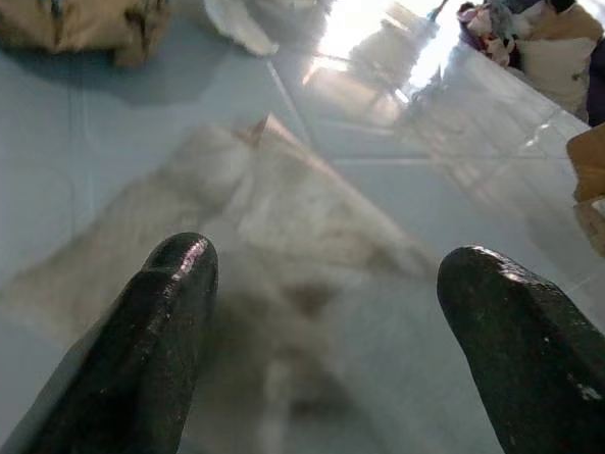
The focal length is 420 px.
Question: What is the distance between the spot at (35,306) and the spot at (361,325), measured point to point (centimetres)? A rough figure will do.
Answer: 9 cm

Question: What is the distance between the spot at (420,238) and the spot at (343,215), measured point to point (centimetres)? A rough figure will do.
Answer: 4 cm

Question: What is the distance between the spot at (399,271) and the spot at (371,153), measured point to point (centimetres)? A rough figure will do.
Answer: 9 cm

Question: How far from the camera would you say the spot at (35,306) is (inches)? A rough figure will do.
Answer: 4 in

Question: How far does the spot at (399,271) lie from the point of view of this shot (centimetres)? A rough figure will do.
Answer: 16 cm

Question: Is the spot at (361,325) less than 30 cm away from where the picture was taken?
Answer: yes

